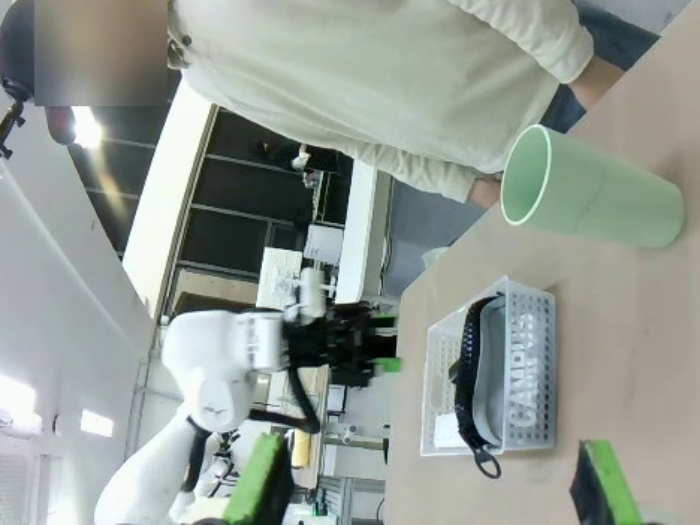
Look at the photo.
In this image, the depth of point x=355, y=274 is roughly 87.3 in.
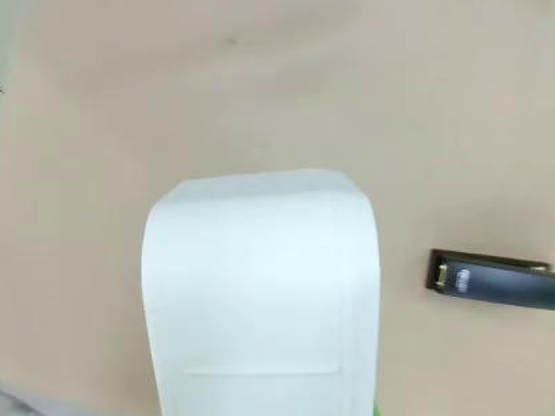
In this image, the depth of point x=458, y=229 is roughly 15.1 in.
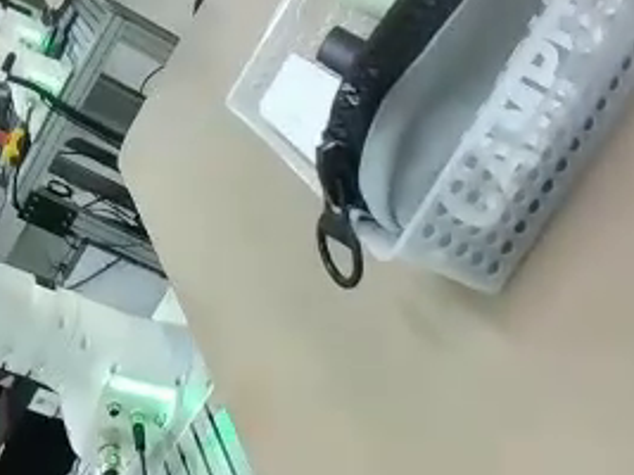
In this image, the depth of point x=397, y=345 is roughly 18.6 in.
